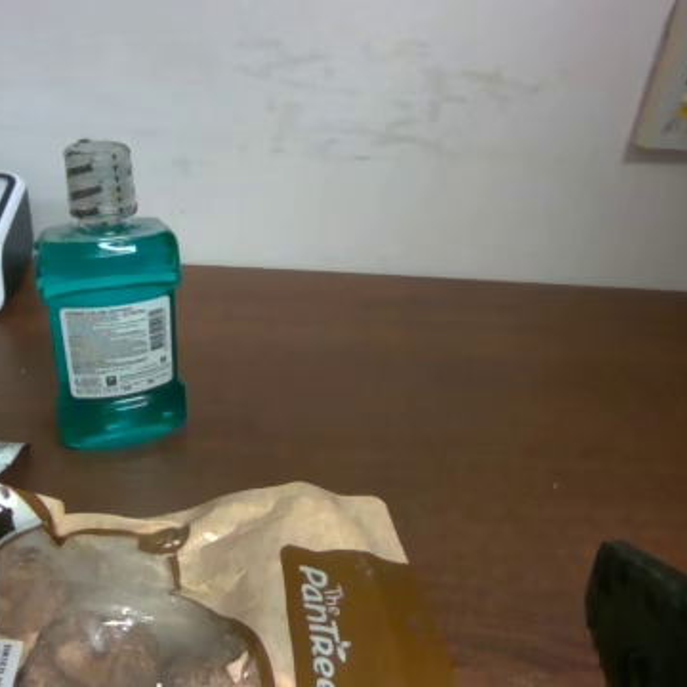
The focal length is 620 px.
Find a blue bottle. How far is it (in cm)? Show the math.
Location: (109, 254)
Opposite edges: (43, 296), (174, 290)
Apparent size = √((174 − 43)² + (296 − 290)²) = 131 px
True size ≈ 6.8 cm
Depth = focal length × true size / apparent size = 620 × 6.8 / 131 = 32.2 cm
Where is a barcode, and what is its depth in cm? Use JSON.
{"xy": [161, 312], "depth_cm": 34.5}
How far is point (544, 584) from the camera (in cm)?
30.4
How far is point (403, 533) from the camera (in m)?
0.329
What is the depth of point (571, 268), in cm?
64.4
